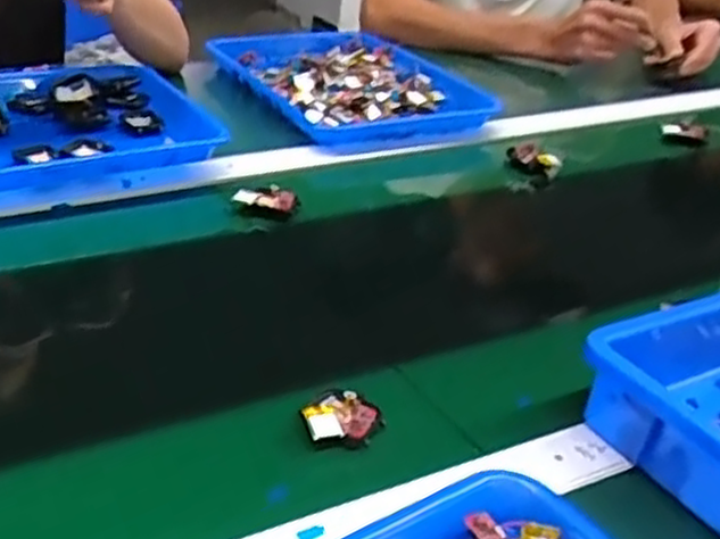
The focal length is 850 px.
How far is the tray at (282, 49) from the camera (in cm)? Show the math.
Edges: (207, 42), (502, 109)
True size ≈ 35.5 cm
Size in the image = √((502 − 207)² + (109 − 42)²) = 303 px
Depth = focal length × true size / size in the image = 850 × 35.5 / 303 = 99.6 cm
